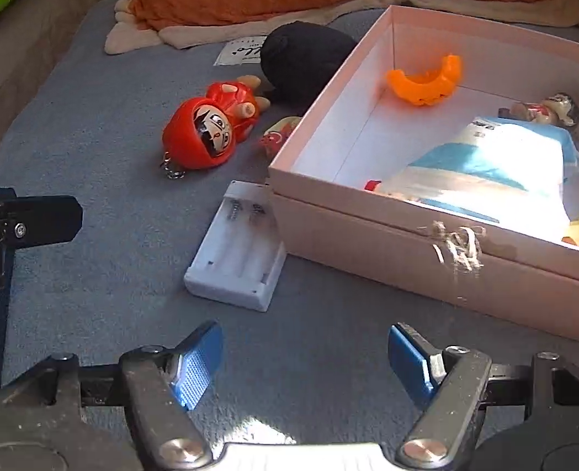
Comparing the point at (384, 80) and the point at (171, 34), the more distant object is the point at (171, 34).
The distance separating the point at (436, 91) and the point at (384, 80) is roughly 4.6 cm.
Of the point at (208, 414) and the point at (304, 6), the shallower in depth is the point at (208, 414).
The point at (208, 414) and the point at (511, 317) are 15.9 cm apart.
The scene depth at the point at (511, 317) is 18.3 cm.
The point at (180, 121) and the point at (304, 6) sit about 27.6 cm from each other.
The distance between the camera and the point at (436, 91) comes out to 27.3 cm.
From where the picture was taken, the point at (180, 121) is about 26.9 cm away.
